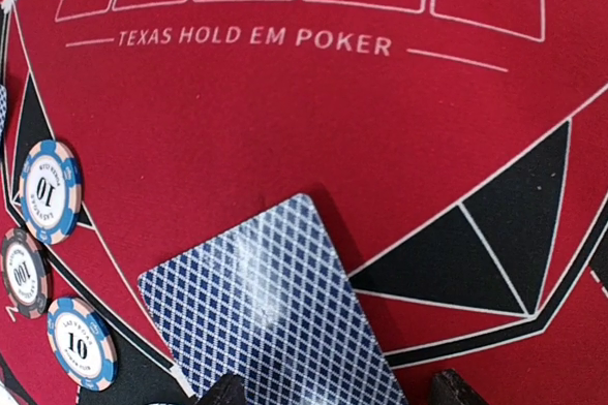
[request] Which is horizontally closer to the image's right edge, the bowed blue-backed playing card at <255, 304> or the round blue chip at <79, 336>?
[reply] The bowed blue-backed playing card
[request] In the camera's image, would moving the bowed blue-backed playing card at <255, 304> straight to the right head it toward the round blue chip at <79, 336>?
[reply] No
